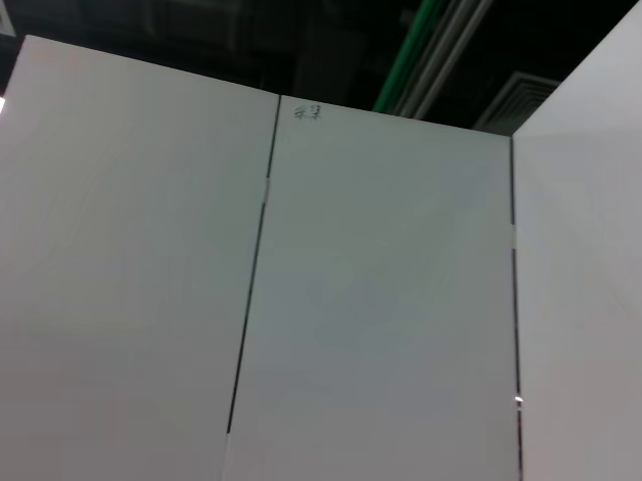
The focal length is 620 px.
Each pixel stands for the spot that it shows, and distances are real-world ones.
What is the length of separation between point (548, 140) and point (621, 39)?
0.19 m

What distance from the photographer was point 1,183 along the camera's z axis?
0.82 m

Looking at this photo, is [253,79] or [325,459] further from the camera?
[253,79]

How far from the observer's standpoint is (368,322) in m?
0.86

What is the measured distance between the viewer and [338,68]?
283.8cm

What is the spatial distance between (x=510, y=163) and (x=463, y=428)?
451 mm

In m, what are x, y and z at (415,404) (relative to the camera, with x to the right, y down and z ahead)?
(0.127, 0.221, 0.832)

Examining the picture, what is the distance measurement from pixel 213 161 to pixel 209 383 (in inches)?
12.55

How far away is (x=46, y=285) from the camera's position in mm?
785

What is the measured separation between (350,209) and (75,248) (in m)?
0.38

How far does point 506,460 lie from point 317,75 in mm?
2326

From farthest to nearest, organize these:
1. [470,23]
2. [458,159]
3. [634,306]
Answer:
1. [470,23]
2. [458,159]
3. [634,306]

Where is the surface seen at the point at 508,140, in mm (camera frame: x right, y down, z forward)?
(321, -171, 1059)

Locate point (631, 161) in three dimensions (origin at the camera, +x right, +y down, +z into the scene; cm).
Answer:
(36.8, -9.3, 73.5)

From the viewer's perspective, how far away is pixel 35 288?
78.1 centimetres

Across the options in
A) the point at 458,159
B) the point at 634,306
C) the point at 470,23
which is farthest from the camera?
the point at 470,23

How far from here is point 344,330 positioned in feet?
2.78

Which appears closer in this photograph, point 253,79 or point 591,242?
point 591,242

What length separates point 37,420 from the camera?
73.2 centimetres

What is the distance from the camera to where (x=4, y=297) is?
76.8 centimetres

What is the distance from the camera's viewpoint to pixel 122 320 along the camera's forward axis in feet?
2.59

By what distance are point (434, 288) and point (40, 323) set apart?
1.736 ft

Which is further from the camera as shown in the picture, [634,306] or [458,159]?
[458,159]
